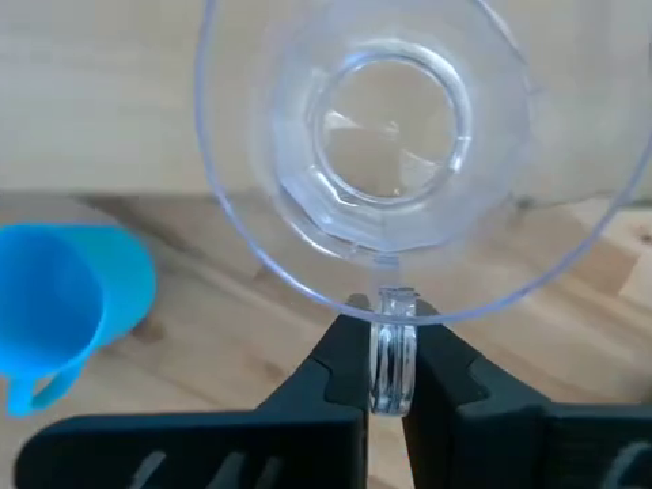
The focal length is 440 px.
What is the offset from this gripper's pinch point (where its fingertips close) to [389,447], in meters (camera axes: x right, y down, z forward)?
(0.036, 0.143, 0.240)

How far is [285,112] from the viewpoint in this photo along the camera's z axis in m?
0.17

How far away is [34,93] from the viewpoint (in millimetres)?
188

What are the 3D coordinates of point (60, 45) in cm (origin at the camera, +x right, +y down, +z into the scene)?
(-11.1, -8.3, 18.7)

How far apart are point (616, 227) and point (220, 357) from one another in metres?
0.33

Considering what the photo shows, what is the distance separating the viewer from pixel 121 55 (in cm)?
18.7

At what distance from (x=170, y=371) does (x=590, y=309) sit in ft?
1.10

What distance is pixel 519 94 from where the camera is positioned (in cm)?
17.2

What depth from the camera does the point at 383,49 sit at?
0.17m

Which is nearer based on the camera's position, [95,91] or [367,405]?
[367,405]

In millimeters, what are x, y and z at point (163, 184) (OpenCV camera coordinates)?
(-69, -26, 190)

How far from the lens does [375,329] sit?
0.287 feet

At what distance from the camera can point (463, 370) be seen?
6.9cm

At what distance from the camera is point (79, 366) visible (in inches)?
11.08

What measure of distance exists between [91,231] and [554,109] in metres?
0.27

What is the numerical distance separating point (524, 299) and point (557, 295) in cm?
2.6

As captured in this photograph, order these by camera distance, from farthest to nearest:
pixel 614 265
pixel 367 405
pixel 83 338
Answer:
1. pixel 614 265
2. pixel 83 338
3. pixel 367 405

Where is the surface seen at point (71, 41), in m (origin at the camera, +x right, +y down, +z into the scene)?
(-0.106, -0.085, 0.187)

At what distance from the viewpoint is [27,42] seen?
18.7 centimetres

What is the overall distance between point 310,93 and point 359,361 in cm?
12.4

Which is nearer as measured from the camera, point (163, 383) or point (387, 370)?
point (387, 370)

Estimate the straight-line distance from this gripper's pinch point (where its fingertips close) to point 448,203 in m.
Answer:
0.08

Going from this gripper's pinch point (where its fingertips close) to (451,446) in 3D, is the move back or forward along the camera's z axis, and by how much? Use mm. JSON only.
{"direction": "back", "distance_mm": 50}

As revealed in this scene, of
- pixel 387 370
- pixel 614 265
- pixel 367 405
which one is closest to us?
pixel 367 405

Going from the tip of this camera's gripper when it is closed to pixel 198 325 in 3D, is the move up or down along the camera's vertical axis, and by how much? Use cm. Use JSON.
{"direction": "down", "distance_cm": 4.4}

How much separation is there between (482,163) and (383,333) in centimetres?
11.3

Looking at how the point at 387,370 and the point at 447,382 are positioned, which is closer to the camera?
the point at 447,382
